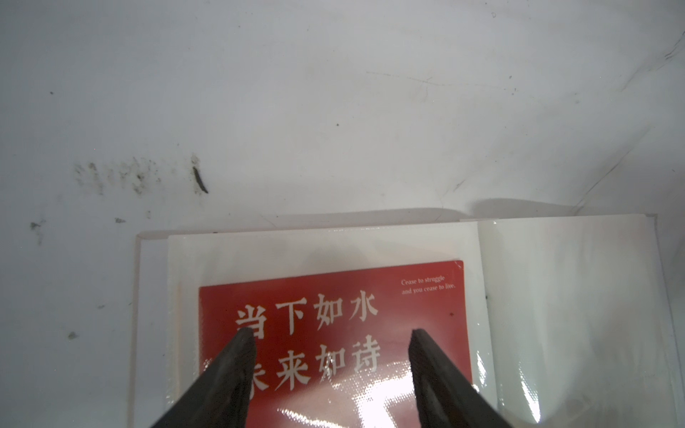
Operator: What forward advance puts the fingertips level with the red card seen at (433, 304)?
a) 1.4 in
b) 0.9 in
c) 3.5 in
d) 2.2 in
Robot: a)
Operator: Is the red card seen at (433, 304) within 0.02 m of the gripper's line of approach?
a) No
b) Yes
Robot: a)
